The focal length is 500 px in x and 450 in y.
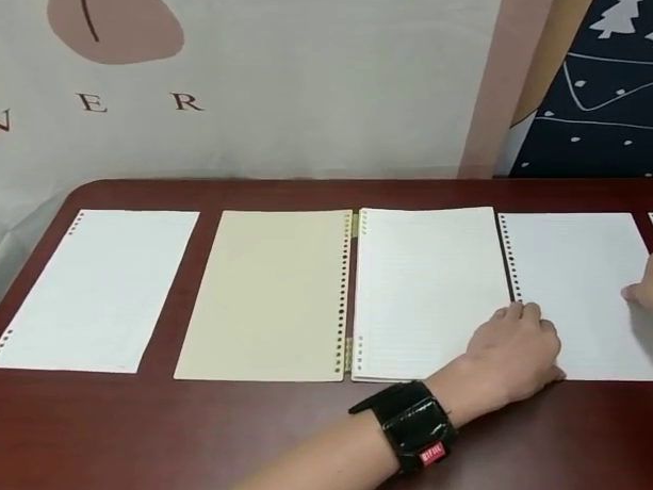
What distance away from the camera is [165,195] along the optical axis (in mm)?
743

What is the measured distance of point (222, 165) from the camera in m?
0.742

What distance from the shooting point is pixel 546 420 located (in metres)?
0.498

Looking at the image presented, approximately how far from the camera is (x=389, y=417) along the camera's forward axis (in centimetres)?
40.8

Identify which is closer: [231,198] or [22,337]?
[22,337]

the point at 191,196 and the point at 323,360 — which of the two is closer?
the point at 323,360

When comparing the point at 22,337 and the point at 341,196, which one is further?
the point at 341,196

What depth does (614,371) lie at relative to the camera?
51.1cm

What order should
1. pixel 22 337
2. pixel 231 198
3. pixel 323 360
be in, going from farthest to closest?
pixel 231 198, pixel 22 337, pixel 323 360

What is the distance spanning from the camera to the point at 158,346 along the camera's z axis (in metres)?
0.590

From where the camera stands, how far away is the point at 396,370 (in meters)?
0.535

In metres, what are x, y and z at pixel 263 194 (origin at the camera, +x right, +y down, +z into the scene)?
(-0.090, -0.082, 0.726)

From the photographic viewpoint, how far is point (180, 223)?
703mm

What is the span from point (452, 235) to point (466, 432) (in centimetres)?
26.1

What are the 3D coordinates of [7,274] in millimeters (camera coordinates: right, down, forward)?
(-414, 41, 684)

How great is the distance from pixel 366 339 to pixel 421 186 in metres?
0.285

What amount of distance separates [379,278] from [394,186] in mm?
188

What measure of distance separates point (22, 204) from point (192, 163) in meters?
0.234

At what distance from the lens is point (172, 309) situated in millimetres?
618

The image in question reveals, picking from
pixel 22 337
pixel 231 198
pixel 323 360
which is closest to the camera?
pixel 323 360

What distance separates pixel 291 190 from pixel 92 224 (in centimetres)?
28.2

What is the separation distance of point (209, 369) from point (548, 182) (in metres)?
0.540

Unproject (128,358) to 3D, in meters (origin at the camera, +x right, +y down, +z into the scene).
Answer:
(-0.220, 0.139, 0.585)
